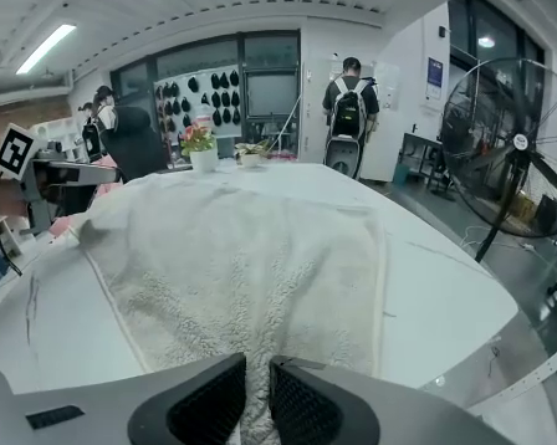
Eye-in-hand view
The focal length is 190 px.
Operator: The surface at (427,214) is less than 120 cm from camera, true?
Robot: No.
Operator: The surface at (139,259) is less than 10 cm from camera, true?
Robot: No.
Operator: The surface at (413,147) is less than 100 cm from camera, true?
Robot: No.
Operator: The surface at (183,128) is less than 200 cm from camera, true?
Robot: No.
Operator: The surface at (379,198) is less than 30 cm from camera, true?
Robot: No.
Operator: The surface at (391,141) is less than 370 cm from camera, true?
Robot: Yes.
